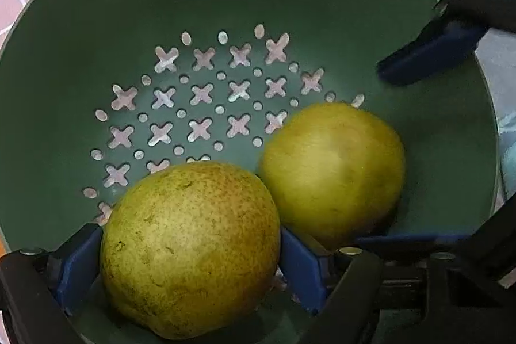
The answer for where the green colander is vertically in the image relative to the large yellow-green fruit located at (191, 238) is up.
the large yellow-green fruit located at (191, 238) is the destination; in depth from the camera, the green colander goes closer
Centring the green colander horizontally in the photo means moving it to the right.
